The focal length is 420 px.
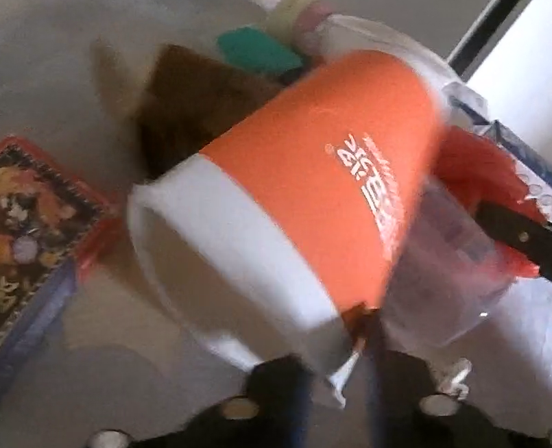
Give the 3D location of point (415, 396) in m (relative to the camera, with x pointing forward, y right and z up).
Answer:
(0.078, 0.028, -0.036)

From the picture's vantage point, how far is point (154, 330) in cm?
13.5

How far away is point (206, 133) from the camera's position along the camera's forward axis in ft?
0.558

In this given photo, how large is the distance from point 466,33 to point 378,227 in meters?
0.665

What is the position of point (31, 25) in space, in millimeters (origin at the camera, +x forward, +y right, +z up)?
(197, -148, 113)

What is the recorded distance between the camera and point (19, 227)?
0.382ft

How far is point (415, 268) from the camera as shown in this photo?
0.163 meters

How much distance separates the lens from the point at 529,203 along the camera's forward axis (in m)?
0.209

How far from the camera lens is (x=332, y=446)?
5.20 inches

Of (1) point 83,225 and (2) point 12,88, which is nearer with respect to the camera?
(1) point 83,225

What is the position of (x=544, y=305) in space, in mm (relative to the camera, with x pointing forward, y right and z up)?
(246, 184, -58)

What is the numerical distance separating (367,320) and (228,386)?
0.177ft

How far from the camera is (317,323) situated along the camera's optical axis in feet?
0.337

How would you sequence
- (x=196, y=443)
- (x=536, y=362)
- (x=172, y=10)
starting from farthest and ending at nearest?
(x=172, y=10) > (x=536, y=362) > (x=196, y=443)

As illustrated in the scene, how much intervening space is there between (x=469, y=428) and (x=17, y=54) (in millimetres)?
244

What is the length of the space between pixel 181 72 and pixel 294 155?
10.5cm

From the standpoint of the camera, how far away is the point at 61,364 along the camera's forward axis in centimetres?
11.4

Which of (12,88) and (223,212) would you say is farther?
(12,88)

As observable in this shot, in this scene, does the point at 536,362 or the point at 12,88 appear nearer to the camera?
the point at 12,88

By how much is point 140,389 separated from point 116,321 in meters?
0.024

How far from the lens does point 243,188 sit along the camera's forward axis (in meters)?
0.100

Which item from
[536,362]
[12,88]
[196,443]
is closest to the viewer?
[196,443]
